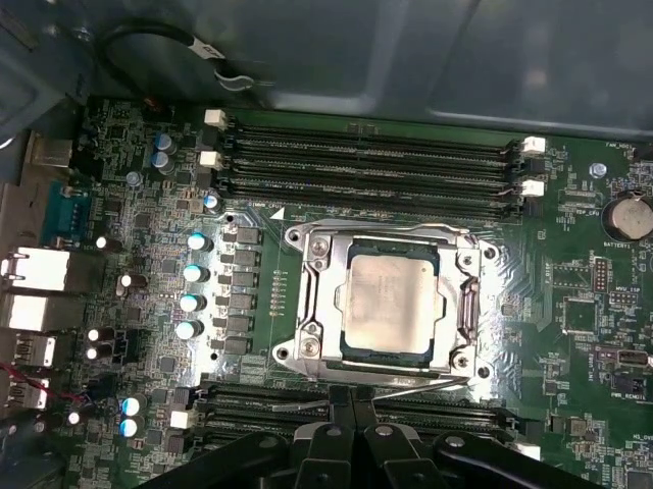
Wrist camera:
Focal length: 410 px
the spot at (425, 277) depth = 19 cm
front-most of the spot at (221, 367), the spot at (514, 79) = the spot at (514, 79)
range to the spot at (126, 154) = 20 cm
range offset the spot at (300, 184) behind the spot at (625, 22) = 7 cm
